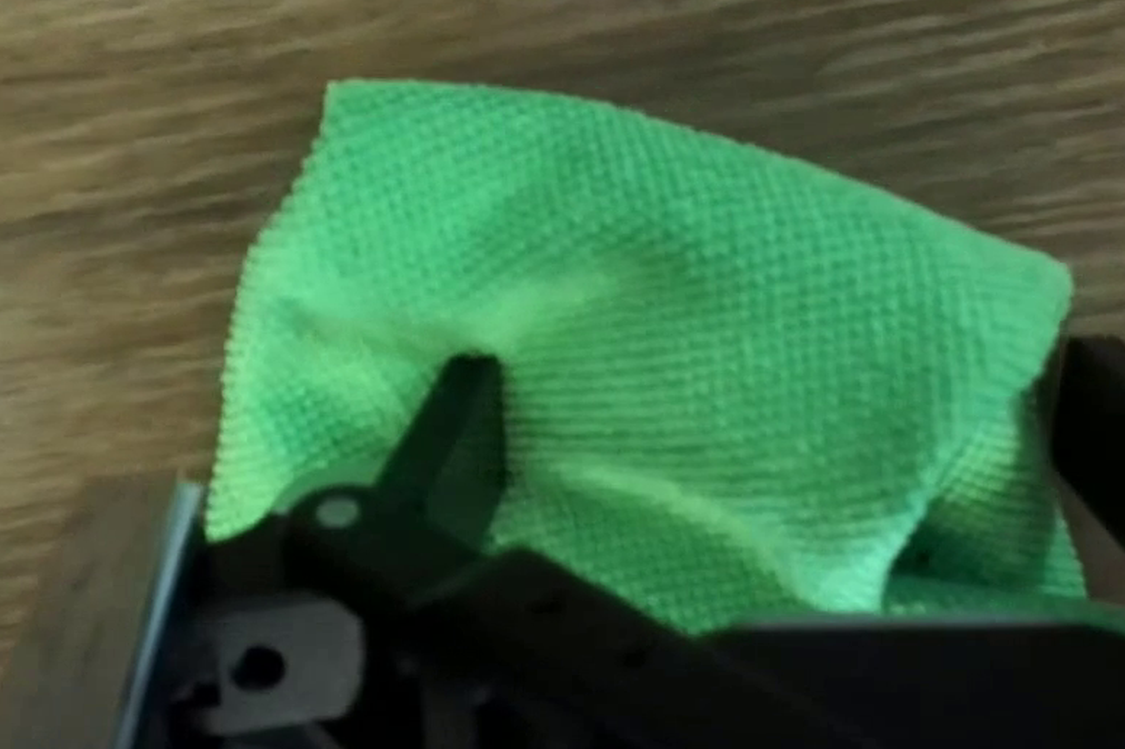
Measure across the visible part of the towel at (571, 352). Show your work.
True size ~ 11.2 cm
Opposite edges: (238, 288), (1039, 443)
Size in pixels = sqrt((1039 - 238)**2 + (443 - 288)**2) = 816 px
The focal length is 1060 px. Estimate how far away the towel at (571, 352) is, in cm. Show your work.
Distance = focal length * true size / size in pixels = 1060 * 11.2 / 816 = 14.5 cm
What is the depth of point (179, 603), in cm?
9.9
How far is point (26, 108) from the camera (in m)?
0.145
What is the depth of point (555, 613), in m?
0.090
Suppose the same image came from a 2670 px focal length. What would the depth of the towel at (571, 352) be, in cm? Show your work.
Distance = focal length * true size / size in pixels = 2670 * 11.2 / 816 = 36.6 cm
